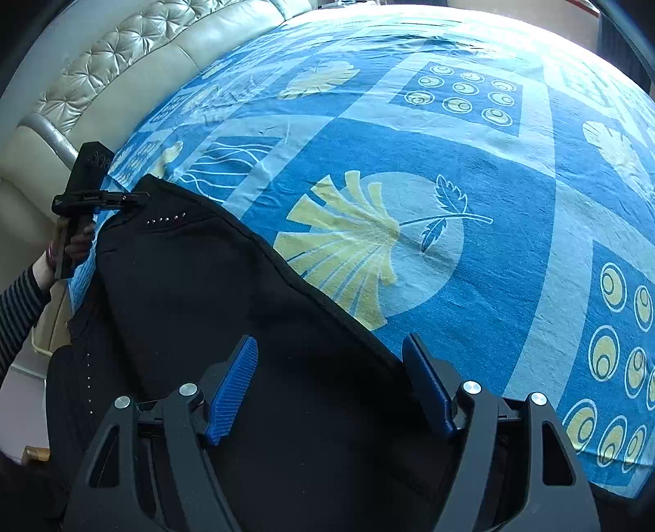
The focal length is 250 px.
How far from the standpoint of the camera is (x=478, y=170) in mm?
151

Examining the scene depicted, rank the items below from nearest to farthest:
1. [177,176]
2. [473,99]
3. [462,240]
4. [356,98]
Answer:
[462,240]
[473,99]
[356,98]
[177,176]

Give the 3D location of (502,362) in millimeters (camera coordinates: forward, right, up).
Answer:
(101, 88, -46)

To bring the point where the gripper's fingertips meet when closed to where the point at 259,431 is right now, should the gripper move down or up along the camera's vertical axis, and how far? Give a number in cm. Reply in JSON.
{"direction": "down", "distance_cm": 4.9}

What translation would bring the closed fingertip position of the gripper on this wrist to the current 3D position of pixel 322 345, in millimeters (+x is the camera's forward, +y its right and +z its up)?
(-5, -6, 0)

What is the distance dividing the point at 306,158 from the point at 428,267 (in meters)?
0.143

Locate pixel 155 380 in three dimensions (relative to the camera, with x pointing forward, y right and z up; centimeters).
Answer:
(13.6, -12.8, -7.8)

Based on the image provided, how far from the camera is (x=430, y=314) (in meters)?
0.125

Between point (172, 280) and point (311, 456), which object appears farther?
point (172, 280)

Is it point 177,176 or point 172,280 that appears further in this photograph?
point 177,176

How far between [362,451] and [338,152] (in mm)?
213

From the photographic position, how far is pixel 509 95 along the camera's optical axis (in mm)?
177

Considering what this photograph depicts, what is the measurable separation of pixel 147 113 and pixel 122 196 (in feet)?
2.639

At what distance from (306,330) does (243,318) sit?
4.5 cm

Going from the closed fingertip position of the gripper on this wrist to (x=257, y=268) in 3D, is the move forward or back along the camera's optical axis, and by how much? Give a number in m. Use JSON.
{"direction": "forward", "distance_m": 0.028}

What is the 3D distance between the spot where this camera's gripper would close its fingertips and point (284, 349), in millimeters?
28

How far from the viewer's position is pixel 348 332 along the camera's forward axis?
119 mm

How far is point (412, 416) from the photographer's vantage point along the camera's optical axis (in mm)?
100

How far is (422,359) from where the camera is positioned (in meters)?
0.090

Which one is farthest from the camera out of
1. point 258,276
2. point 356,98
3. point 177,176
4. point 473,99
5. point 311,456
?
point 177,176

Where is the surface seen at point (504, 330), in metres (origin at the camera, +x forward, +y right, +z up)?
(0.108, 0.091, -0.030)

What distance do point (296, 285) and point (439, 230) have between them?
0.301 ft

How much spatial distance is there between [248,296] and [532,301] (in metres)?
0.171

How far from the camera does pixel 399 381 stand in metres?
0.105

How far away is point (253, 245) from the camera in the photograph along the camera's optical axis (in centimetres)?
16.5

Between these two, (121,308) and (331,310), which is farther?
(121,308)

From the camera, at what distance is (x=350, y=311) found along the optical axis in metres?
0.138
